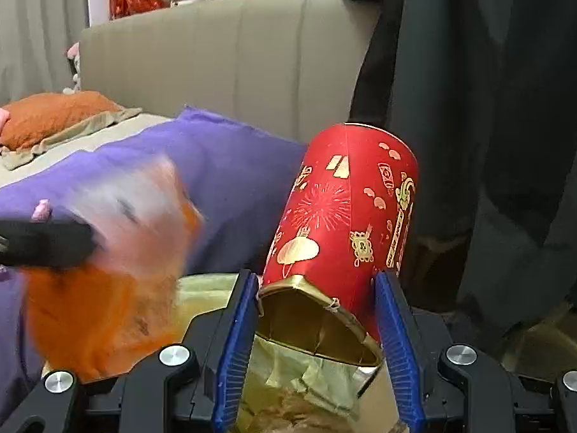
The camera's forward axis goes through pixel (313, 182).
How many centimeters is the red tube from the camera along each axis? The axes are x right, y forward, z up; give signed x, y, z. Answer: (1.0, 12.5, -1.4)
